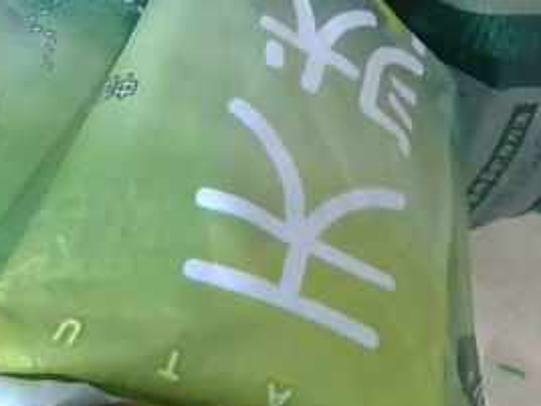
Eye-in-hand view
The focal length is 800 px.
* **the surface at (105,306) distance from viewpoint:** 9.7 centimetres.
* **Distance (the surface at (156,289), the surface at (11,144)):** 5.3 centimetres.
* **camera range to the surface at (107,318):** 9.7 centimetres.
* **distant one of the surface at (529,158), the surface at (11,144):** The surface at (529,158).
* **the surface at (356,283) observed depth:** 10.8 centimetres.
